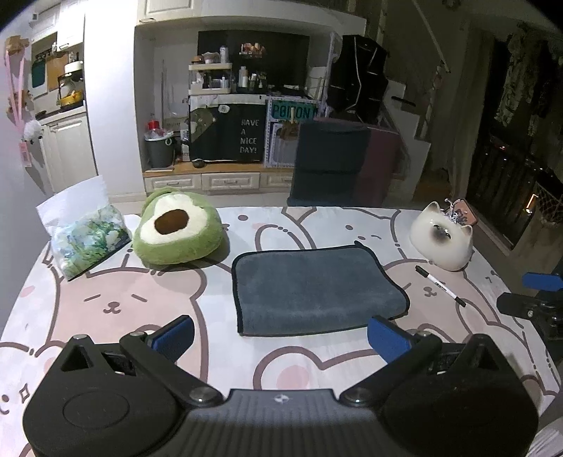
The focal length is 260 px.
1. how much farther is point <84, 157> compared to point <210, 218>
1.19 m
2. I'm trying to tell which is farther from the camera, point <493, 203> or point <362, 233>.
point <493, 203>
3. Estimate how far from the lens point <173, 117> is.
2.02 m
